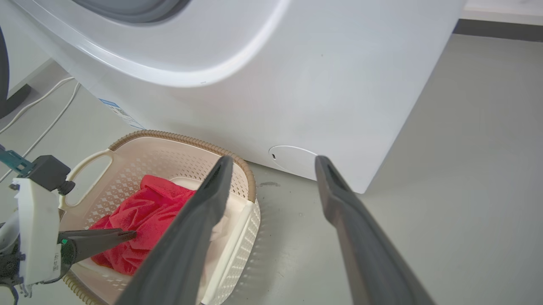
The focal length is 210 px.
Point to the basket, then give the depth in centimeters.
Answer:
(169,136), 36.2 centimeters

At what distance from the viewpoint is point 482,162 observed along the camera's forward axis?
1.242 feet

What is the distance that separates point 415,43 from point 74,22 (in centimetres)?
44.0

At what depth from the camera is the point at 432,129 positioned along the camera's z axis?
43.6 centimetres

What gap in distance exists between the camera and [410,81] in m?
0.159

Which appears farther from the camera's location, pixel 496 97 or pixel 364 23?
pixel 496 97

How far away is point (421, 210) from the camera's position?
359 millimetres

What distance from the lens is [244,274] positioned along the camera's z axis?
362 millimetres

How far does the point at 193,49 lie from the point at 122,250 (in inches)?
12.03

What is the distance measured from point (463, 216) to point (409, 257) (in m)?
0.122

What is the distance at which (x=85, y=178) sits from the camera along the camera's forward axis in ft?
1.817

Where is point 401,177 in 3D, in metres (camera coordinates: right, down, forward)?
(0.254, 0.054, 0.397)

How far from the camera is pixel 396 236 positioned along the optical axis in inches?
13.63

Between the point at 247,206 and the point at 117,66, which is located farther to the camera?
the point at 117,66

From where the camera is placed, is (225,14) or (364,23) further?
(225,14)

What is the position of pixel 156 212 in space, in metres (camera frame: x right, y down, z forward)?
(-0.189, 0.104, 0.341)

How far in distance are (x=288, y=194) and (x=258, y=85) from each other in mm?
260

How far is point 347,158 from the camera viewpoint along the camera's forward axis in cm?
28.7
